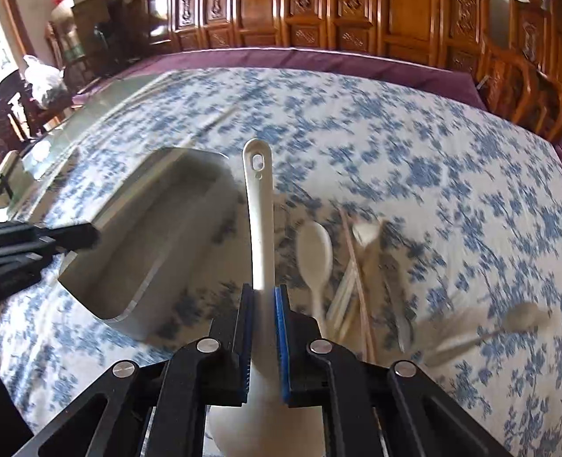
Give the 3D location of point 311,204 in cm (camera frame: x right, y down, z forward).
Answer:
(3.4, -2.6, 30.0)

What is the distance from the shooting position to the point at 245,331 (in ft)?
0.294

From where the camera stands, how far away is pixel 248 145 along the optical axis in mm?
139

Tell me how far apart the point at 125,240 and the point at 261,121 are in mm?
278

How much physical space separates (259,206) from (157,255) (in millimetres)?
190

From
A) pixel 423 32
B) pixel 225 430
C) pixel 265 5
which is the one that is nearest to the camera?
pixel 225 430

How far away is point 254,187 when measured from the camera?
0.448 ft

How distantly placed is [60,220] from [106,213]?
171 millimetres

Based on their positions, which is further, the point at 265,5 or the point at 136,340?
the point at 265,5

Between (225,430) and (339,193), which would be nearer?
(225,430)

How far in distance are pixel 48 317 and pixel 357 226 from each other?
37.4cm

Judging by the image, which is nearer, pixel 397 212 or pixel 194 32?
pixel 397 212

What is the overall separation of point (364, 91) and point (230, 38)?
3.496 feet

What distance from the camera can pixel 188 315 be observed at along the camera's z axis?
23.1 cm

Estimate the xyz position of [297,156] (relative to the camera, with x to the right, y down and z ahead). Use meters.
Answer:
(0.023, -0.096, 0.353)

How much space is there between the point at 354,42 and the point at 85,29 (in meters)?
1.685

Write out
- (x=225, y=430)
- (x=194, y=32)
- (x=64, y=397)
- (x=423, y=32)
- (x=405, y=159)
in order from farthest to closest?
1. (x=194, y=32)
2. (x=423, y=32)
3. (x=405, y=159)
4. (x=64, y=397)
5. (x=225, y=430)

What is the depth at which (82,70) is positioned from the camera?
115.2cm

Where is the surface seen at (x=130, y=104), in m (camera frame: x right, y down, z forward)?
(-0.375, -0.314, 0.560)

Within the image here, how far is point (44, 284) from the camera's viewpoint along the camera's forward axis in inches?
10.16

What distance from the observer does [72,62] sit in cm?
106.4

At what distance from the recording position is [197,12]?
1.089 meters

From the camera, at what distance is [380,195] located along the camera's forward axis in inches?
11.78
